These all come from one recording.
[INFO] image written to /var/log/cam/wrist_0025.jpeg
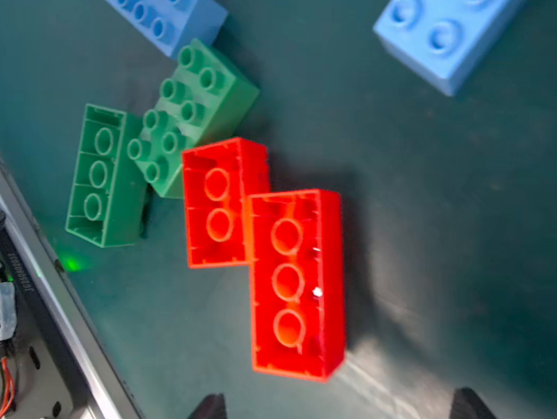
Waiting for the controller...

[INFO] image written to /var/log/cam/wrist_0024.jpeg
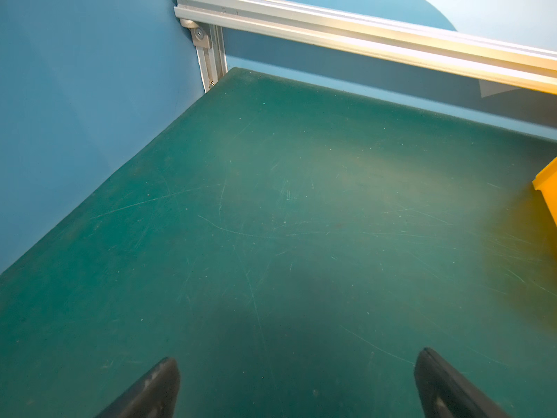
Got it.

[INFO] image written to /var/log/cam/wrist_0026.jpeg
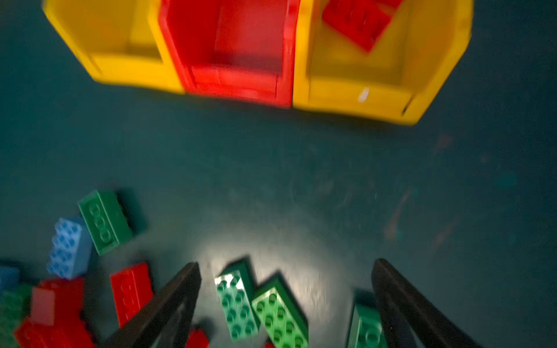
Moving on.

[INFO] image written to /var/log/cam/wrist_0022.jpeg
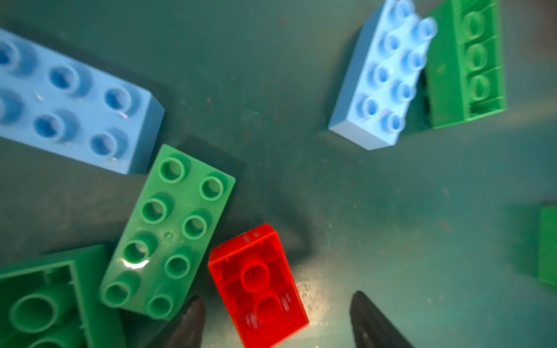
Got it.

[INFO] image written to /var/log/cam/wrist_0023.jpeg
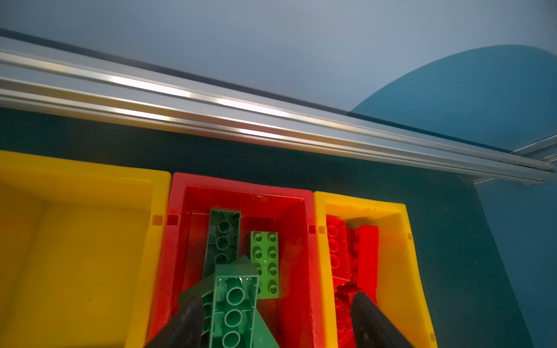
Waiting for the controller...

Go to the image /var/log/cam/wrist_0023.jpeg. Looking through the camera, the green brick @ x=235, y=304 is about 5.6 inches away.
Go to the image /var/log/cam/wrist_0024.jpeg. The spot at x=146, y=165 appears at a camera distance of 10.2 inches.
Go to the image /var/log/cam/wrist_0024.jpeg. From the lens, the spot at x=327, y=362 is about 5.7 inches away.
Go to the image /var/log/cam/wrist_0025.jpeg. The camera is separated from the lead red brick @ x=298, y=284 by 5.3 inches.
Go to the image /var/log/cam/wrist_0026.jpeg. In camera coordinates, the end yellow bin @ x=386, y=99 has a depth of 6.9 inches.
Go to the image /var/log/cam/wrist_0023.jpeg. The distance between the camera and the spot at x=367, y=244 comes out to 8.5 inches.
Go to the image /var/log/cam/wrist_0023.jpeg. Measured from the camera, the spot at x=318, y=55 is 7.9 inches away.
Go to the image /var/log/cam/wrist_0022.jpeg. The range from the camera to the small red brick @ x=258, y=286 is 3.5 inches.
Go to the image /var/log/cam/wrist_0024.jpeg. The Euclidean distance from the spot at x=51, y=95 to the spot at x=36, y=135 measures 1.4 inches.
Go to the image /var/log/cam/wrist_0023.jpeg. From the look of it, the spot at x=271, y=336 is 6.9 inches from the camera.
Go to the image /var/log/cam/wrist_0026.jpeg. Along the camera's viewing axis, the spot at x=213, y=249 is 9.5 inches out.
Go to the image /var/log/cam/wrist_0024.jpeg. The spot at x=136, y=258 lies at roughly 7.4 inches from the camera.
